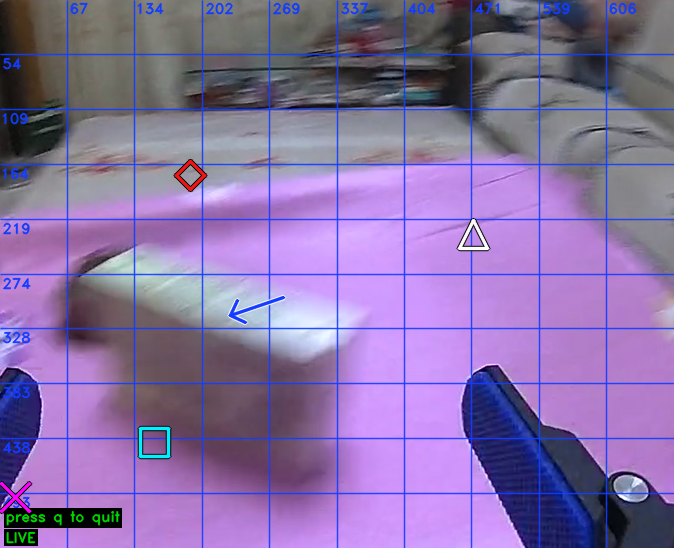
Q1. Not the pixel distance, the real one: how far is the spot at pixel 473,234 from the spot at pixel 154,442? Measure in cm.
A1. 28.2

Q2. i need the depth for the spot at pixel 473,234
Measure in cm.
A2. 41.0

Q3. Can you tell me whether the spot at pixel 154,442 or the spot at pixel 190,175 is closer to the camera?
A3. spot at pixel 154,442

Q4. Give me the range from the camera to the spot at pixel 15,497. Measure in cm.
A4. 19.9

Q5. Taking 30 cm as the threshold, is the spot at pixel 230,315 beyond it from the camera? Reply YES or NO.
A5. NO.

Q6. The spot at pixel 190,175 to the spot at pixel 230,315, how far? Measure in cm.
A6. 163.0

